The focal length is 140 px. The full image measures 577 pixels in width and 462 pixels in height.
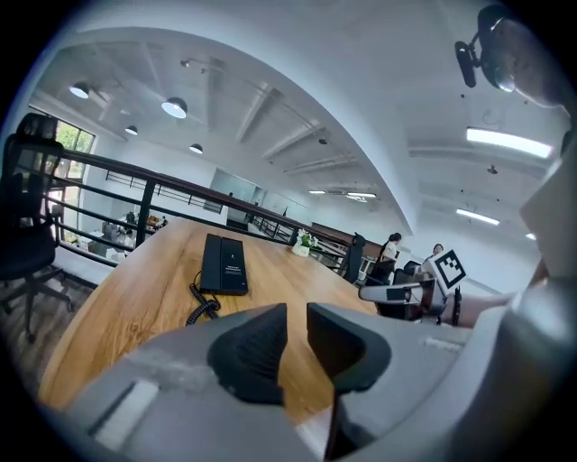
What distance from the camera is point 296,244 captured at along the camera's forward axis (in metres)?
1.03

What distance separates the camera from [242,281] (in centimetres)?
34.7

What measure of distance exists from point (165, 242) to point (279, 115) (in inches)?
162.70

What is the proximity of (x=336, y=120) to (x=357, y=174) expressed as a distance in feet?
11.19

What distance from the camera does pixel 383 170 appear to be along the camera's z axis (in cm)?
183.9

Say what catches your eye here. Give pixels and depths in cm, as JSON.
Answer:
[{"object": "telephone", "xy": [224, 265], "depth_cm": 34.5}]

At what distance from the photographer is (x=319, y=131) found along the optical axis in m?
2.89

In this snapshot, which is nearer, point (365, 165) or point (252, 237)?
point (252, 237)

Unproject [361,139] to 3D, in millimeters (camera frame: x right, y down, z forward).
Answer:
(885, -1194, 1427)

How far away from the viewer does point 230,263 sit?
362 millimetres

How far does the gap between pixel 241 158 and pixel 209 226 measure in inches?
217.65

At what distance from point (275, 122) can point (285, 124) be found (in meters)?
0.33

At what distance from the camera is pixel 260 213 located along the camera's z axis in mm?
1129

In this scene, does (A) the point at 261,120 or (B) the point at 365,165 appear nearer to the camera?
(B) the point at 365,165

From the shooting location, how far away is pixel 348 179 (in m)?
4.60

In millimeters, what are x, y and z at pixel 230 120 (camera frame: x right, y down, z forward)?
(-2109, -3891, 3688)

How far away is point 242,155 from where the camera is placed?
512.8 cm

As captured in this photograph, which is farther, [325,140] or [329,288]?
[325,140]
